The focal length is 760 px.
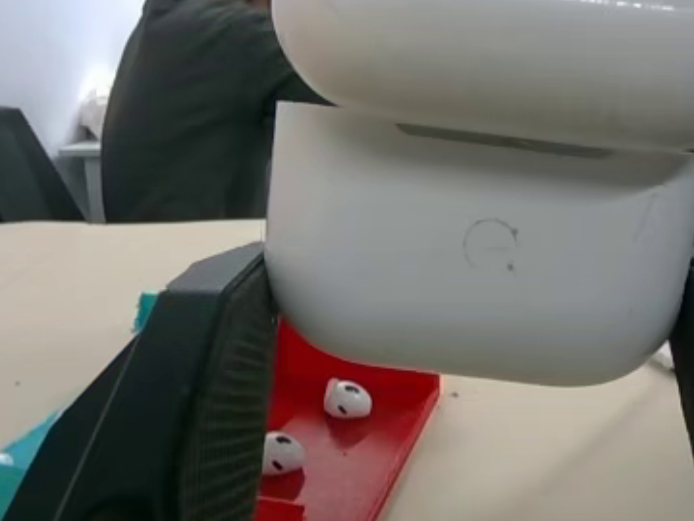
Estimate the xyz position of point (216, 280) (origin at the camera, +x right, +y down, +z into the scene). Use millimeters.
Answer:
(-14, 2, 86)

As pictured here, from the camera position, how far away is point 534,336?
86mm

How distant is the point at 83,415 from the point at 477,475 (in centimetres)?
24.9

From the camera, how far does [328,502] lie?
27.4cm

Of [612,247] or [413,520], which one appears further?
[413,520]

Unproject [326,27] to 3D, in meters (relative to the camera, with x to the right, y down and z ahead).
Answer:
(-0.002, -0.023, 0.075)

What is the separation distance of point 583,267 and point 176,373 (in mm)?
45

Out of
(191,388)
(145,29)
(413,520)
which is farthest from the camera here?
(145,29)

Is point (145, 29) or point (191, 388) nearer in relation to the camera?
point (191, 388)

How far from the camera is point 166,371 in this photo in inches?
2.78

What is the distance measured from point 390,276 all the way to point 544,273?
1.7 cm

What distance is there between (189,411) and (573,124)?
0.152ft

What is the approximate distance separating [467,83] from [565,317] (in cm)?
2.9

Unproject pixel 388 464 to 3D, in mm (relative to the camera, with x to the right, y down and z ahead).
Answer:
(16, 79, 300)

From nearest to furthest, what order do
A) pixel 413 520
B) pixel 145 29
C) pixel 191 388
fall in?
pixel 191 388
pixel 413 520
pixel 145 29

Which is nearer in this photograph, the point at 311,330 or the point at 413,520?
the point at 311,330

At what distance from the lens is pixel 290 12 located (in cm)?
7.7

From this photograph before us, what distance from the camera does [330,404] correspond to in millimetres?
334

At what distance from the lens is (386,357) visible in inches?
3.62

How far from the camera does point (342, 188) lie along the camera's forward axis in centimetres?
8.7

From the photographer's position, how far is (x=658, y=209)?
3.22 inches

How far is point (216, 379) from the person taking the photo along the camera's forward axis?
0.238 ft

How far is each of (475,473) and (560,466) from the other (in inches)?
1.40
